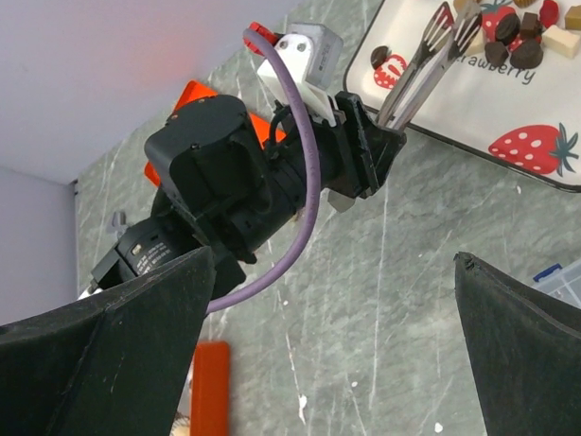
Prompt: Sorting the image centre and the white strawberry-print tray at (552, 119) by x descending, which comes first, the centre or the object?
Response: the object

Prompt: If you stood beside the camera facing the same way as the lens, which side is the chocolate at (526, 57) on, left or right?
Response: right

